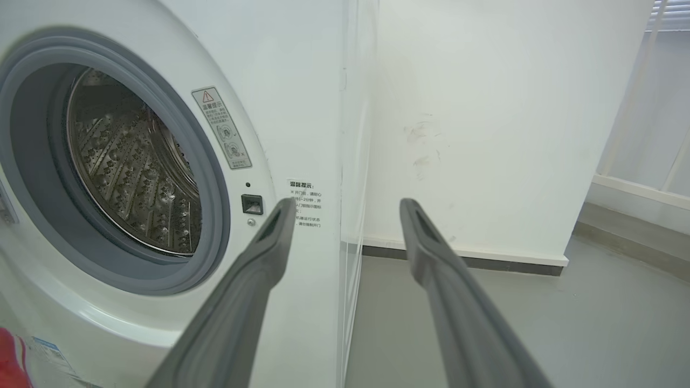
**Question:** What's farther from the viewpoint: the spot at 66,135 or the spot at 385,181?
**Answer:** Of the spot at 66,135 and the spot at 385,181, the one with the larger depth is the spot at 385,181.

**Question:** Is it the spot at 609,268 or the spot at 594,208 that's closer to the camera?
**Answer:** The spot at 609,268 and the spot at 594,208 differ in depth, and the closer of them is the spot at 609,268.

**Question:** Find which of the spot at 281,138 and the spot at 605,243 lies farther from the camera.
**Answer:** From the camera's viewpoint, the farther of the spot at 281,138 and the spot at 605,243 is the spot at 605,243.

